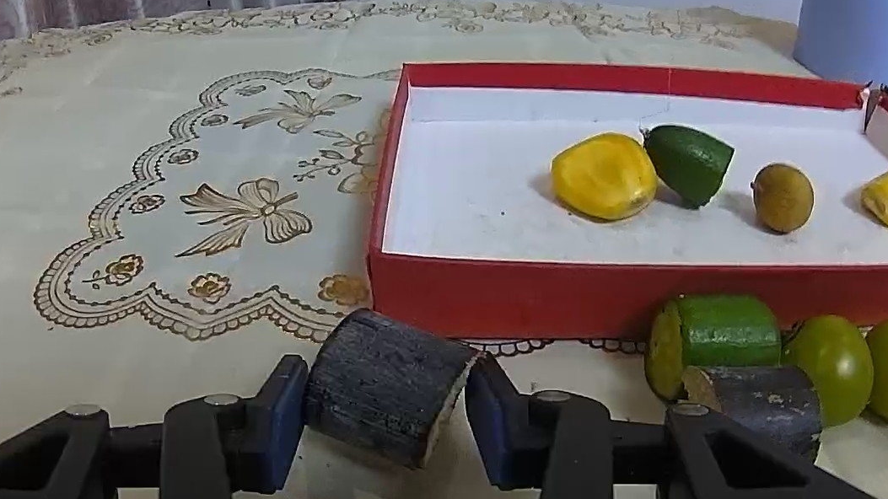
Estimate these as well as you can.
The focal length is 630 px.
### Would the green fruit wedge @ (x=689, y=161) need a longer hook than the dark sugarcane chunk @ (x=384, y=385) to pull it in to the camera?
yes

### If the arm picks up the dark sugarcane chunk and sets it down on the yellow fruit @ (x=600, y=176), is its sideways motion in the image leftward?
no

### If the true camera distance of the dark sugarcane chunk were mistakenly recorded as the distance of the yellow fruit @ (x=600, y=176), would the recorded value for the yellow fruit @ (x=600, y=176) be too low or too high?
too low

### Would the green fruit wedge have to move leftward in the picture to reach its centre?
yes

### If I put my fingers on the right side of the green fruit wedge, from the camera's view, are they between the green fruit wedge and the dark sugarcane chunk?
no

